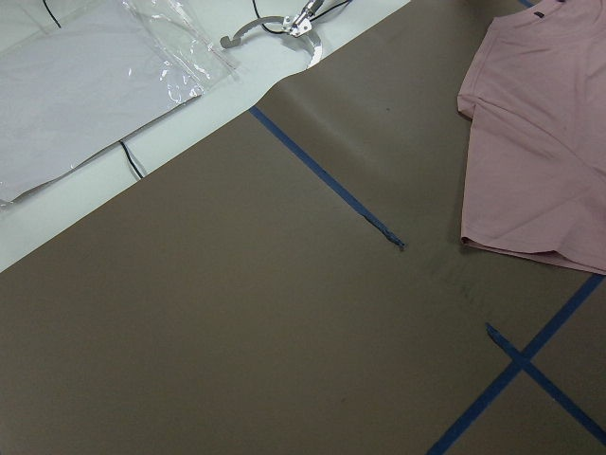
the surface at 139,273 distance from viewpoint: 45.2 centimeters
the surface at 525,169 distance from viewpoint: 49.1 centimeters
the surface at 8,233 distance from viewpoint: 59.4 centimeters
the surface at 565,154 distance from viewpoint: 49.7 centimeters
the surface at 275,46 distance from viewpoint: 73.4 centimeters
the surface at 550,243 distance from viewpoint: 44.8 centimeters
